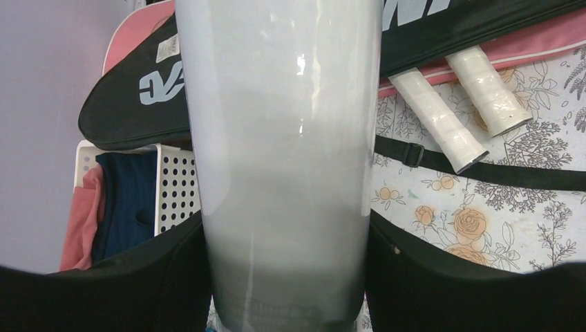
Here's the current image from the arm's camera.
The depth of the tube at [284, 138] is 80 mm.
From the lens, the point at [249, 117] is about 79 mm away.
The estimated depth of the point at [43, 218] from the camera is 494 mm.
